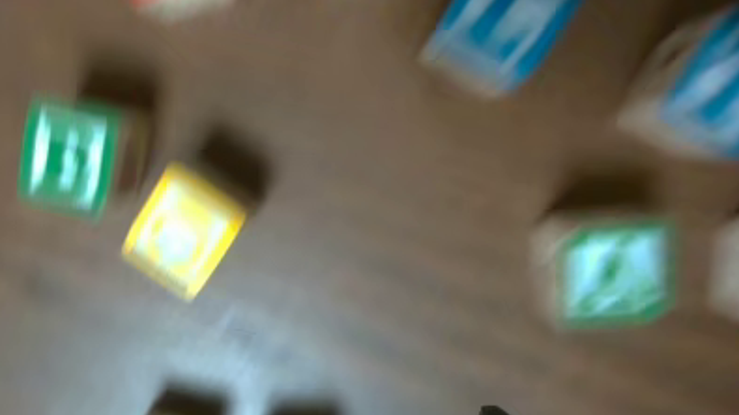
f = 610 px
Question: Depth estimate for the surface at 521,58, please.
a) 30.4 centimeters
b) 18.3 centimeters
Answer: b) 18.3 centimeters

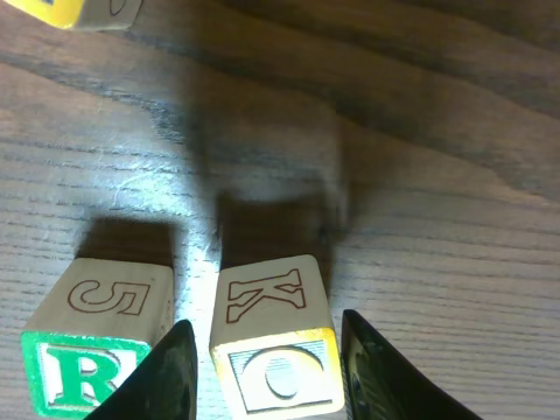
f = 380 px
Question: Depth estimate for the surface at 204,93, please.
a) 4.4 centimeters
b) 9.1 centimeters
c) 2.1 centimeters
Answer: b) 9.1 centimeters

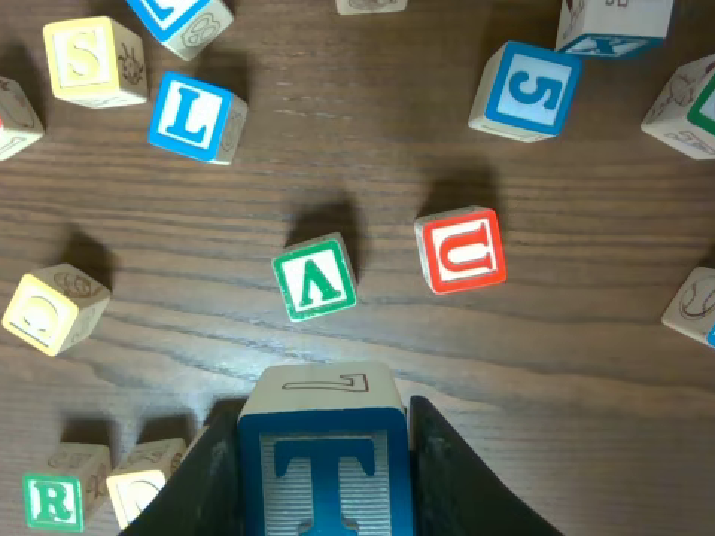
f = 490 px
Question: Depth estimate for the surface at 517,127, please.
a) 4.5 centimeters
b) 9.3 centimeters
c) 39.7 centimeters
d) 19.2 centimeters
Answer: d) 19.2 centimeters

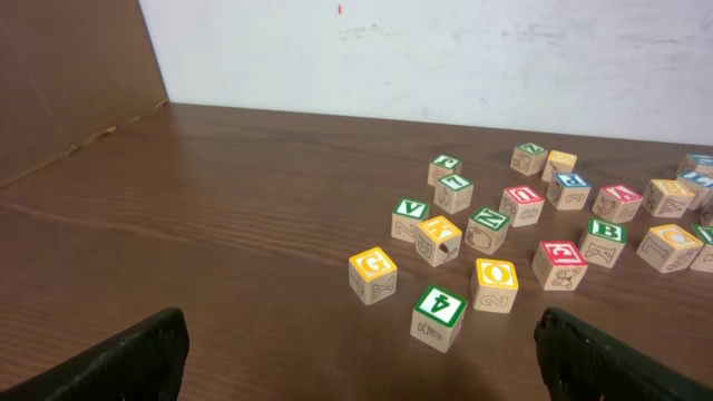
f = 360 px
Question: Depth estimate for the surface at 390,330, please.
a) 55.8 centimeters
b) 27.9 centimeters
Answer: b) 27.9 centimeters

